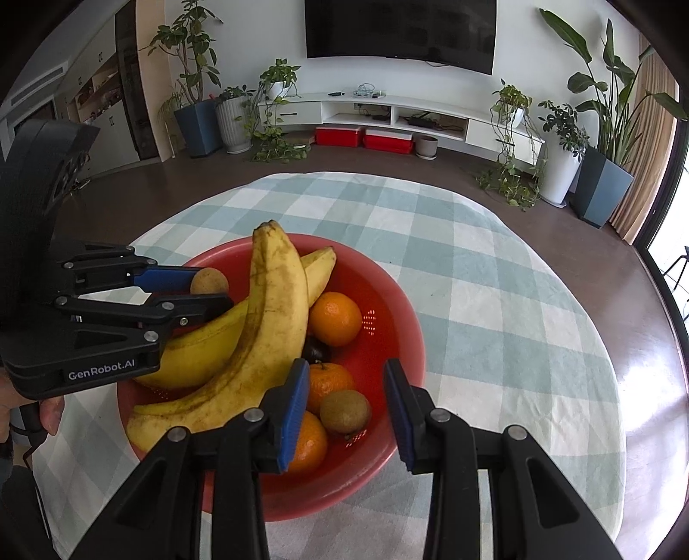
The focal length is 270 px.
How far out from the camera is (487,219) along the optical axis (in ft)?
1.072

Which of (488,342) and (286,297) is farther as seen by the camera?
(488,342)

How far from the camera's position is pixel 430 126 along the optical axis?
4.891 feet

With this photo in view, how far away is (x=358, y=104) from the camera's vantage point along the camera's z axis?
1.607 metres

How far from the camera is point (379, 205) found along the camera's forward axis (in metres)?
0.335

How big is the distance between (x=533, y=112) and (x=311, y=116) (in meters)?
1.572

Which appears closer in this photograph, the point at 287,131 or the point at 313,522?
the point at 313,522

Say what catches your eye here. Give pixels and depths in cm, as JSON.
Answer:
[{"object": "green-and-white checked cloth", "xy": [495, 280], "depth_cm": 24.6}, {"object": "small round yellow-brown fruit", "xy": [210, 280], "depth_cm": 15.7}, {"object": "brown kiwi-like fruit", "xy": [344, 411], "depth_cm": 12.0}, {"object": "red perforated bowl", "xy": [396, 301], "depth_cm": 16.0}]

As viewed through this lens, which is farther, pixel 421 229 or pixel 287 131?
pixel 287 131

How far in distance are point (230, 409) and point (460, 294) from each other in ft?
0.703

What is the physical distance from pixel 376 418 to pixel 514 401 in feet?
0.414

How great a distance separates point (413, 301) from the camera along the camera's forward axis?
229 millimetres

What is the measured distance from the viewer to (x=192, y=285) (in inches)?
6.08

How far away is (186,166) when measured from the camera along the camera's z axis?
1847 millimetres

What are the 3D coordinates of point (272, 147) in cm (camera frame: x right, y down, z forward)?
(-54.1, -112.7, 168.0)

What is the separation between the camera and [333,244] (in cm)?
19.6

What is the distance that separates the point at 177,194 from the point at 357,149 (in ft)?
4.421

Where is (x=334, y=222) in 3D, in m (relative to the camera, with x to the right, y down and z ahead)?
(-0.013, -0.092, 0.309)
